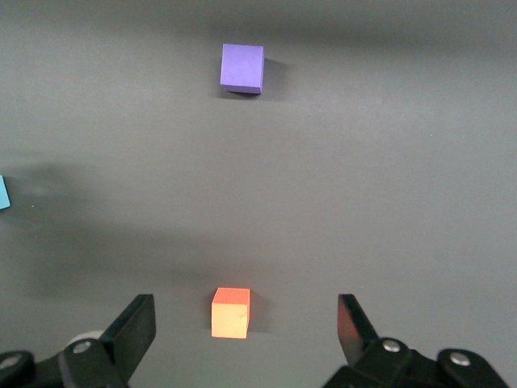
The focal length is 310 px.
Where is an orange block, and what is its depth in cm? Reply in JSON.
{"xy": [230, 313], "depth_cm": 52.8}
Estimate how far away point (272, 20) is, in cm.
51.8
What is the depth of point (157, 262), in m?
0.581
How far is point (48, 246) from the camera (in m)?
0.586
